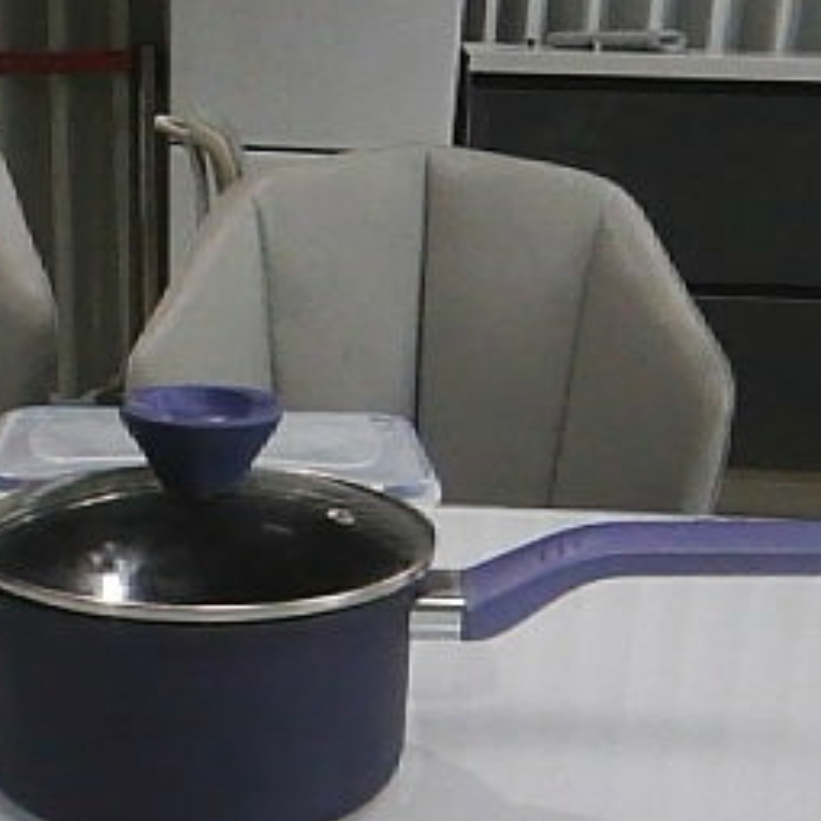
viewer distance to the blue bowl (centimeters) = 54.5
the blue bowl breadth (centimeters) = 4.5
